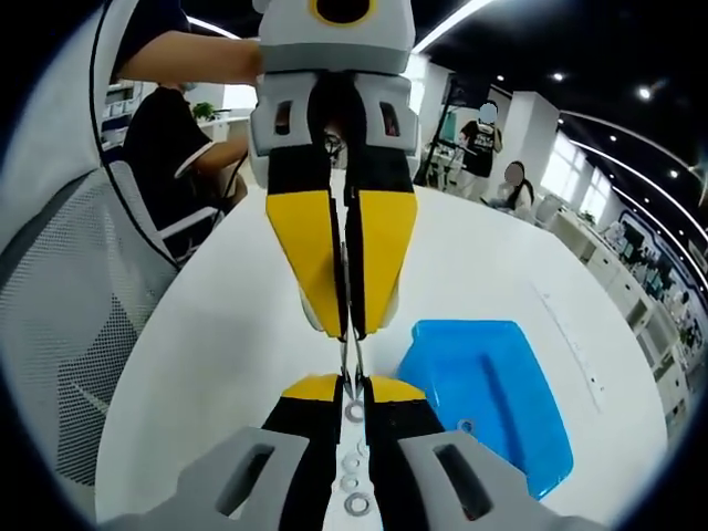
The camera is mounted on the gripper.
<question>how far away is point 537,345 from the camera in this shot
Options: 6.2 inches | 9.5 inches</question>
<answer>9.5 inches</answer>
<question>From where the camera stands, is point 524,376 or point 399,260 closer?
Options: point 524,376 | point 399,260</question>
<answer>point 399,260</answer>
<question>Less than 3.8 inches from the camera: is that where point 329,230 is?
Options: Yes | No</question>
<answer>Yes</answer>
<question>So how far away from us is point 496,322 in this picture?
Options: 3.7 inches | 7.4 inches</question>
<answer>7.4 inches</answer>
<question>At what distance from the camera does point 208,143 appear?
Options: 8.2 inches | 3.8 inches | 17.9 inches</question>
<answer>17.9 inches</answer>
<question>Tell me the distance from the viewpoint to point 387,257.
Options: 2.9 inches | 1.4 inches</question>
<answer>2.9 inches</answer>
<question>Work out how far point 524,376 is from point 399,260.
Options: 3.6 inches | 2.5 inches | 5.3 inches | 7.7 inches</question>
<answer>7.7 inches</answer>
